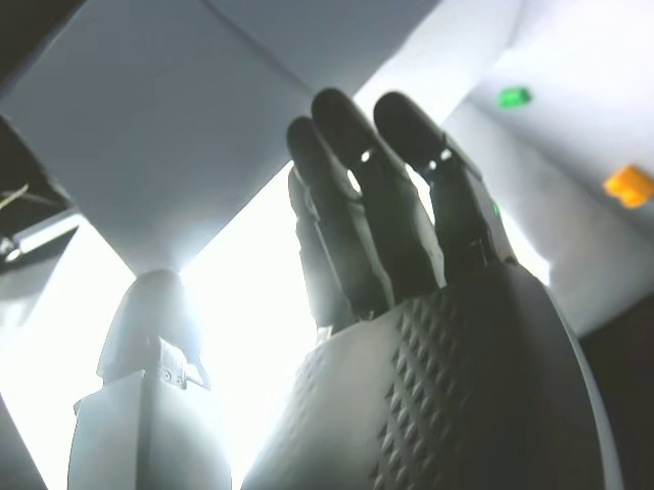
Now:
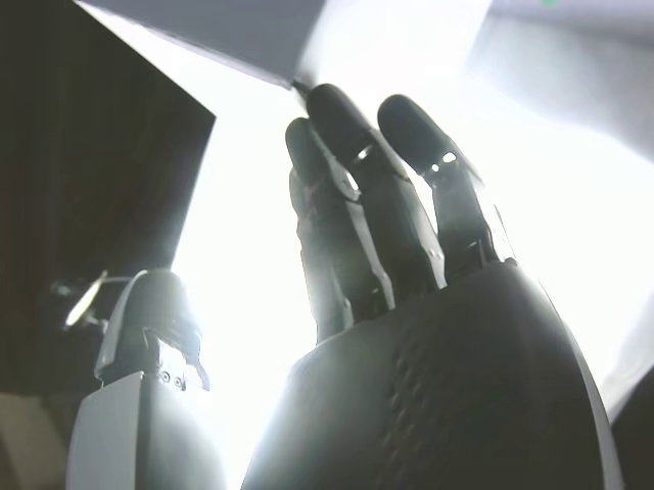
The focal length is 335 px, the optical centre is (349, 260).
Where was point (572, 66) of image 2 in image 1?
[500, 159]
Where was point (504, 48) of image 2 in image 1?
[459, 126]
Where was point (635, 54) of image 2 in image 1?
[542, 167]
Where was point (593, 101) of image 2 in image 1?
[506, 190]
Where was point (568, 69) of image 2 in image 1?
[497, 160]
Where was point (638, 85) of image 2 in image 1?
[537, 189]
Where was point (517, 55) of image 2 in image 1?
[467, 135]
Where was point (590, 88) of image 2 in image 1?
[507, 179]
